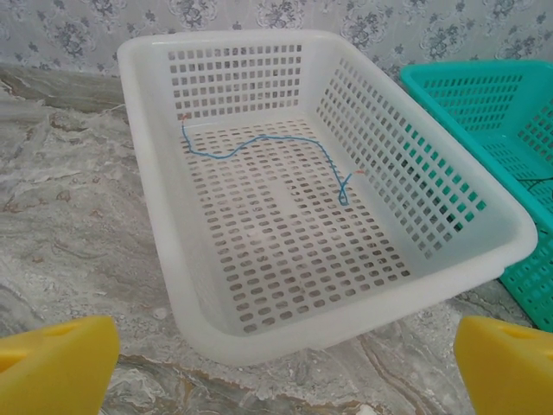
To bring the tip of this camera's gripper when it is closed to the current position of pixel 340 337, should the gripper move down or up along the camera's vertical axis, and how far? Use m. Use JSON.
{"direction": "down", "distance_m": 0.033}

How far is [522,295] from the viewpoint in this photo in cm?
31.2

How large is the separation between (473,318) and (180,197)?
253 mm

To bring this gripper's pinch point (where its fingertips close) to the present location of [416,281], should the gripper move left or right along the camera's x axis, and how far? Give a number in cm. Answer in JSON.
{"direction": "right", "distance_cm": 8.1}

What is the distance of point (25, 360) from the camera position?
0.223 ft

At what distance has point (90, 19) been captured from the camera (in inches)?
17.76

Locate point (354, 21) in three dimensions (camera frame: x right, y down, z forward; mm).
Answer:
(100, -252, 455)

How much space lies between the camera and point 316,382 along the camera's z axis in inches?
10.15

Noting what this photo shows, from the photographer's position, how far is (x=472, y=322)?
87mm

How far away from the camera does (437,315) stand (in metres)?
0.308

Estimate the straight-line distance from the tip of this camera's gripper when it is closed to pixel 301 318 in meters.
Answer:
0.198

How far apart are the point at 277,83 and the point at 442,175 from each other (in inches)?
9.40

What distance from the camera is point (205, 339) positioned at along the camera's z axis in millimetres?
167

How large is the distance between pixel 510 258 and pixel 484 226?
0.171ft

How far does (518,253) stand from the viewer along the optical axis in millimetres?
230

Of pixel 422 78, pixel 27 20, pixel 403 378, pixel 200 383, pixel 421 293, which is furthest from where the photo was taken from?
pixel 27 20

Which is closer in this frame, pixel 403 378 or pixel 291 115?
pixel 403 378

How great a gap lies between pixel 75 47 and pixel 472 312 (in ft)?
1.959

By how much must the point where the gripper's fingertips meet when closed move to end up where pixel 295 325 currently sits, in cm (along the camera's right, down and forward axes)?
(0.6, 2.7, 8.5)

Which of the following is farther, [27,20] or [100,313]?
[27,20]

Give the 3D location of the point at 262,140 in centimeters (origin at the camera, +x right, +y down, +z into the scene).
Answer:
(-2.3, -8.5, 42.6)

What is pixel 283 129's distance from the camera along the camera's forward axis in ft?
1.460

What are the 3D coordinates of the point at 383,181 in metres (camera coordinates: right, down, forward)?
(0.111, -0.028, 0.367)

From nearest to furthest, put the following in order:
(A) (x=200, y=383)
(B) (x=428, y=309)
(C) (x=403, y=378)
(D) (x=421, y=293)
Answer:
(D) (x=421, y=293)
(A) (x=200, y=383)
(C) (x=403, y=378)
(B) (x=428, y=309)

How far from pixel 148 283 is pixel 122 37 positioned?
1.206 feet

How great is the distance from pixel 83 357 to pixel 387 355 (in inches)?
10.04

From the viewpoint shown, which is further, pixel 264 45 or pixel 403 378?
pixel 264 45
